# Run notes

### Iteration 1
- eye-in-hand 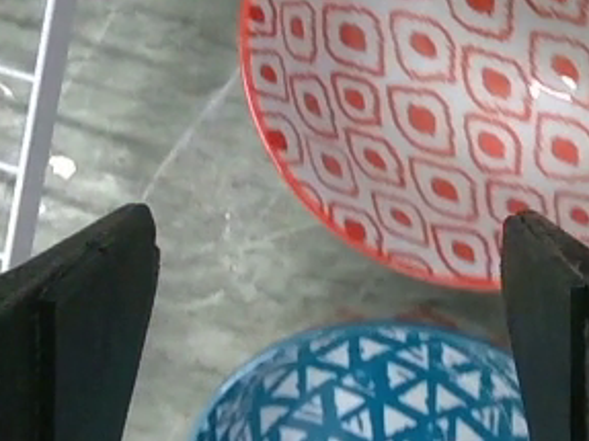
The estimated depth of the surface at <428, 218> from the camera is 208mm.
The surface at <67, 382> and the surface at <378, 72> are 139mm apart.
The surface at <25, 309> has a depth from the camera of 99mm.

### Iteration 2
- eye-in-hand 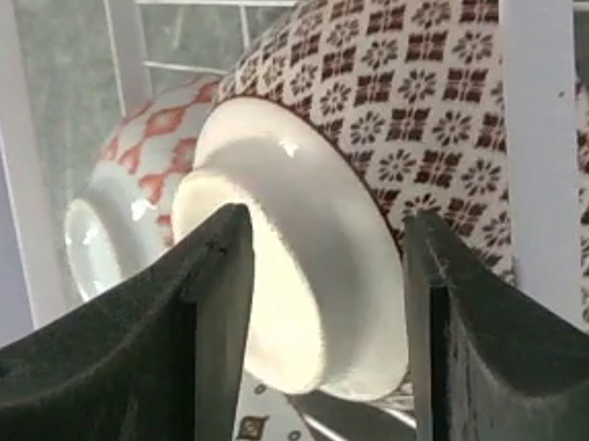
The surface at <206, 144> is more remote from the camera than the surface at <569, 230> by 69mm.
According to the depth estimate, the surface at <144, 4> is 438mm from the camera.
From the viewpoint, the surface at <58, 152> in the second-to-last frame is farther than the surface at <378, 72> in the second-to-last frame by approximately 44mm.
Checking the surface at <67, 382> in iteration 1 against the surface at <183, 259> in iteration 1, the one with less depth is the surface at <67, 382> in iteration 1.
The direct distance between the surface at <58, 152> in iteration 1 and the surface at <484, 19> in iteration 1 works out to 141mm.
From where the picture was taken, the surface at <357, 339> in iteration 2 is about 167mm away.
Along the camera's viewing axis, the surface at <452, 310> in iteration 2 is 96mm out.
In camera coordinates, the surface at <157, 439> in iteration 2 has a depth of 88mm.
